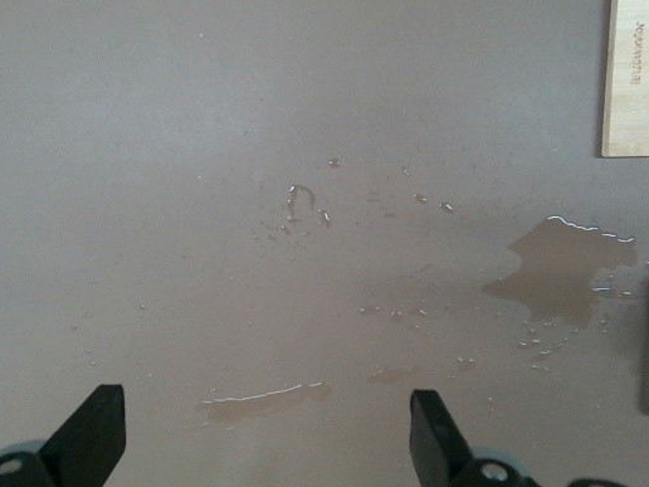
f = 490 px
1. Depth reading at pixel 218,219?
63.1 cm
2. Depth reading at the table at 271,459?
69.3 cm
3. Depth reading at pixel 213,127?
60.9 cm
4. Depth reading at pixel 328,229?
63.3 cm
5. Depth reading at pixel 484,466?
10.9 cm
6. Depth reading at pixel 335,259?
64.0 cm
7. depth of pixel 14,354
66.7 cm
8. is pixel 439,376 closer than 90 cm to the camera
Yes
